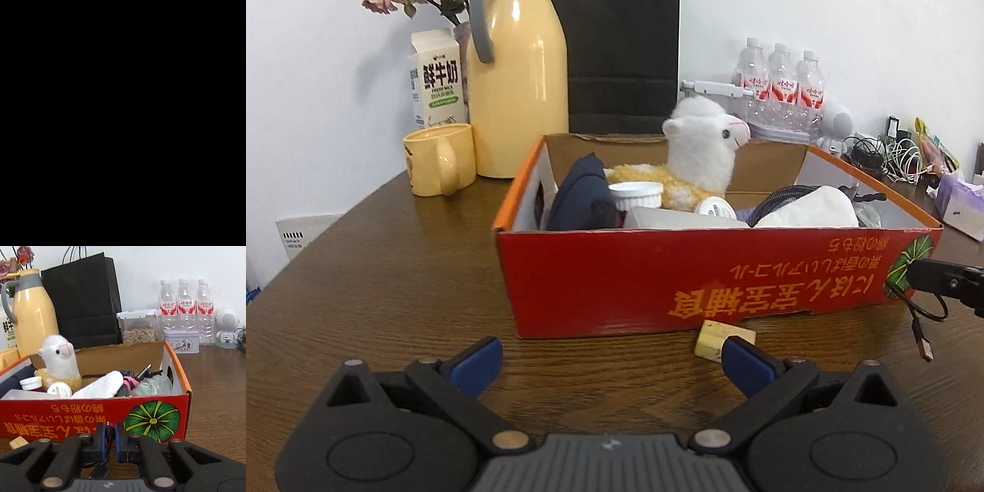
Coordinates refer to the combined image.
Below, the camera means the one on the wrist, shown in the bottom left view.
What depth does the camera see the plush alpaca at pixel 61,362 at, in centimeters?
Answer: 28.6 centimeters from the camera.
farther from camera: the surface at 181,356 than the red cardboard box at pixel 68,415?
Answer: yes
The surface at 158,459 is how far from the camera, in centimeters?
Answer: The camera is 7.0 centimeters from the surface at 158,459.
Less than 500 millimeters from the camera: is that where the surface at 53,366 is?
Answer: yes
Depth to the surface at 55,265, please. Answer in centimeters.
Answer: Around 63.5 centimeters.
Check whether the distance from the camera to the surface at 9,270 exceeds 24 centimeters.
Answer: yes
